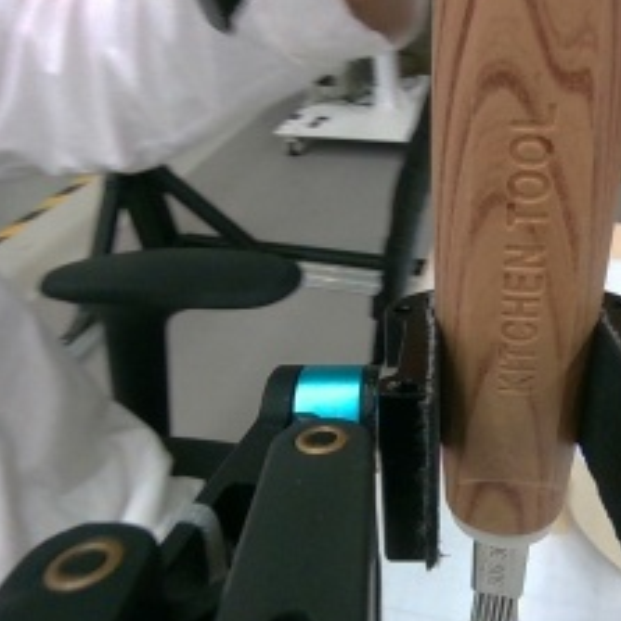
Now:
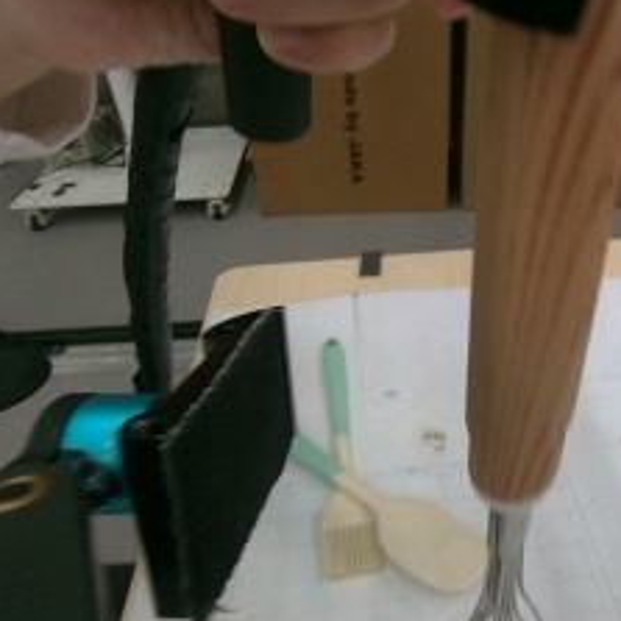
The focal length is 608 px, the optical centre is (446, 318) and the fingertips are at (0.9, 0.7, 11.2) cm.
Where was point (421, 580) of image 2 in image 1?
[606, 556]
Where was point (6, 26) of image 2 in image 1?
out of view
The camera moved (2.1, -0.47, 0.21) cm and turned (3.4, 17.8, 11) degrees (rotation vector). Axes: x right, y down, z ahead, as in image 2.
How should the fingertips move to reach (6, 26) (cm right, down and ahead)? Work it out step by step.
Match in image 1: out of view, so can't triangulate
Depth by eye ≈ 15.9 cm
Right of the camera ≈ -11.7 cm
Down from the camera ≈ -7.8 cm
From the fingertips = (right, down, depth) − fingertips = (-11.7, -7.8, 15.9) − (0.9, 0.7, 11.2) = (-12.6, -8.5, 4.7) cm
Between the fingers? no
